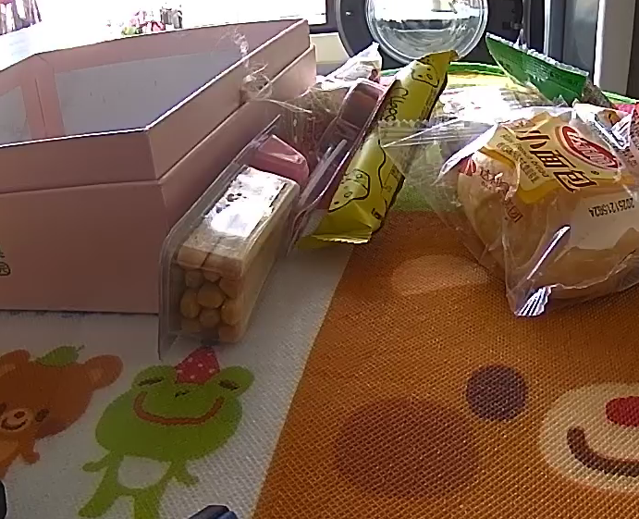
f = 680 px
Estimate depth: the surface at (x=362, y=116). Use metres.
0.303 metres.

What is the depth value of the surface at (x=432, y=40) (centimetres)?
The depth is 182.6 centimetres.

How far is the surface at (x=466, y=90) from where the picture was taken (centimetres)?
The surface at (x=466, y=90) sits about 33.3 centimetres away.

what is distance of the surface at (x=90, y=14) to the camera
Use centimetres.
That's 248.2 centimetres.

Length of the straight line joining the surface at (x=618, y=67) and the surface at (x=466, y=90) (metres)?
They're about 0.608 metres apart.

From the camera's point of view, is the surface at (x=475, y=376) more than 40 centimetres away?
No

